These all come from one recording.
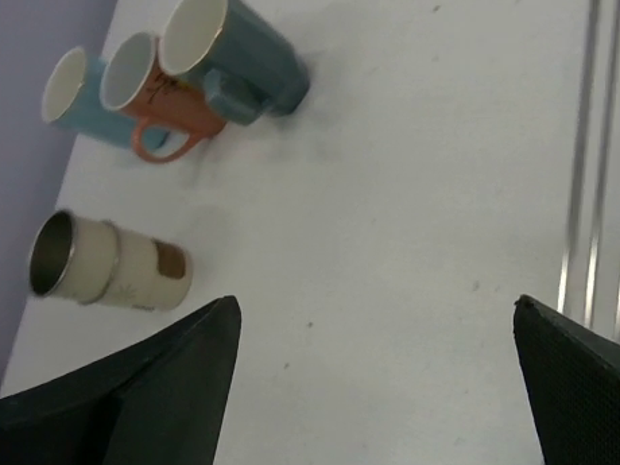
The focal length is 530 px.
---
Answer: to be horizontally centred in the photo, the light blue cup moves right.
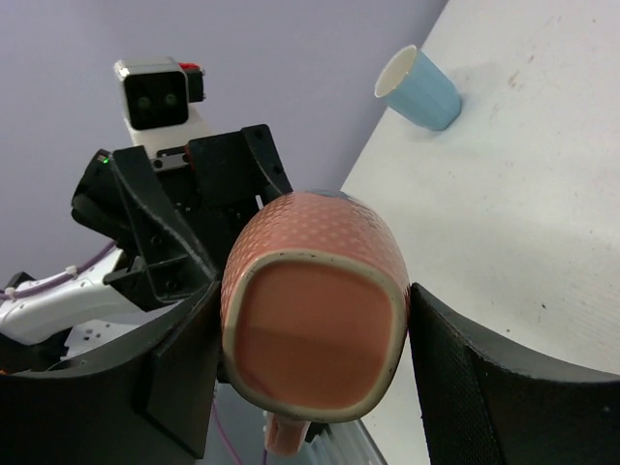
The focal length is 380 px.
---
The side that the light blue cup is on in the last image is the right.
